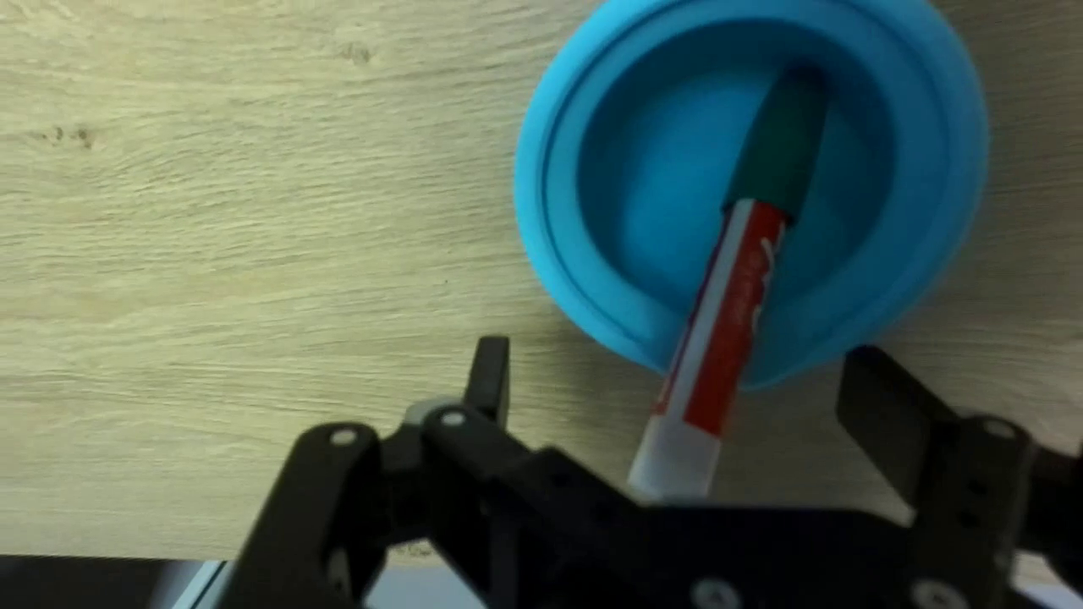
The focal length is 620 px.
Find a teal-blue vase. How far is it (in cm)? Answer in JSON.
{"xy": [546, 211], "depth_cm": 15.6}
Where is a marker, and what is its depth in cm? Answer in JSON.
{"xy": [728, 313], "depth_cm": 14.1}
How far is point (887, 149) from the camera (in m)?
0.148
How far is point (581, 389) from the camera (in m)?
0.275
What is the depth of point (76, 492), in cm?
37.0
